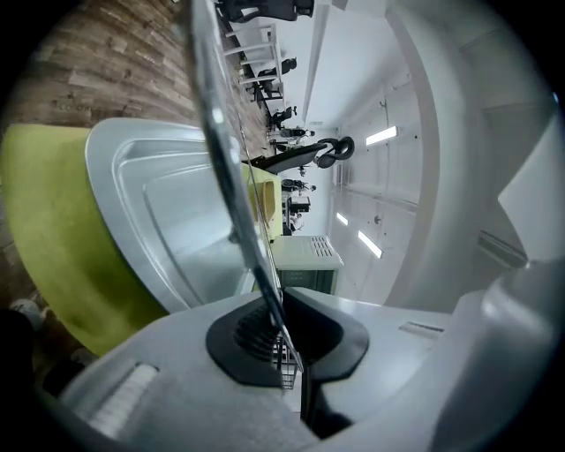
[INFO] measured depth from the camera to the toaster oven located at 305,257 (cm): 44.5
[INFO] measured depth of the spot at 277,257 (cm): 45.5
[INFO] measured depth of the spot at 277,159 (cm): 53.0
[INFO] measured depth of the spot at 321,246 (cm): 51.0
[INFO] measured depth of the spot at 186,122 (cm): 89.7
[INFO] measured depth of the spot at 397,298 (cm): 124.6
